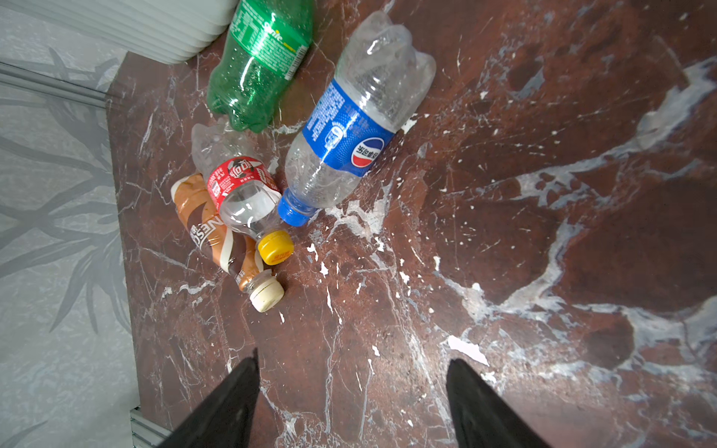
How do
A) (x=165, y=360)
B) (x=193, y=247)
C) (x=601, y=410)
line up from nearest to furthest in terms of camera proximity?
(x=601, y=410) < (x=193, y=247) < (x=165, y=360)

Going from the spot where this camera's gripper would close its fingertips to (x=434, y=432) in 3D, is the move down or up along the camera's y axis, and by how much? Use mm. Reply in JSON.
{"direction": "down", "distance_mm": 96}

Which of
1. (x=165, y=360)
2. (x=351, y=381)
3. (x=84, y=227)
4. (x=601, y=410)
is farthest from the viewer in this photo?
(x=84, y=227)

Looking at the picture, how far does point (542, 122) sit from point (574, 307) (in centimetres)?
10.2

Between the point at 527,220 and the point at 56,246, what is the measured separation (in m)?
0.857

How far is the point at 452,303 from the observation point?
181mm

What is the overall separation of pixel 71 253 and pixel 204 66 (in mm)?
550

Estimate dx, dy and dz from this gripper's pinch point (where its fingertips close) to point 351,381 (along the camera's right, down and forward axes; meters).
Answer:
(0.003, 0.083, 0.137)

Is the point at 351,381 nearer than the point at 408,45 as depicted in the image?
No

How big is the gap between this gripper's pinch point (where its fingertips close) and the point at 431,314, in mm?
114

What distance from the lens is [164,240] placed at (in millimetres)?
450

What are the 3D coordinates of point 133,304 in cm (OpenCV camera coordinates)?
(-47.7, 16.2, 55.6)

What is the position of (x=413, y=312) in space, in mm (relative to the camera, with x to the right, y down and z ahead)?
(50, 63, 197)

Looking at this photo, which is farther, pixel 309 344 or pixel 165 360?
pixel 165 360

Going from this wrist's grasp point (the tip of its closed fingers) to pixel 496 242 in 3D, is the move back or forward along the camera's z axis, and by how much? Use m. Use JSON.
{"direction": "forward", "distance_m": 0.069}

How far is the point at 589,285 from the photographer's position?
0.458 feet

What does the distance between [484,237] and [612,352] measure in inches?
3.28

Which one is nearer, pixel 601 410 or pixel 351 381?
pixel 601 410

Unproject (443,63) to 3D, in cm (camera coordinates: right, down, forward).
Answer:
(6.7, -10.8, 17.9)

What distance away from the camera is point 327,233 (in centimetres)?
24.2

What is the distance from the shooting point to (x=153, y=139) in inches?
18.23

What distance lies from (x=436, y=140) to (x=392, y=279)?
10.5 cm

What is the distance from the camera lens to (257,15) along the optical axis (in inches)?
7.85

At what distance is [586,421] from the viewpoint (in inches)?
5.59

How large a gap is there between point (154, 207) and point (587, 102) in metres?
0.597

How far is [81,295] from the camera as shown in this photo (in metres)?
0.571

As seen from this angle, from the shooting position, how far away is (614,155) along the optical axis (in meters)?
0.132
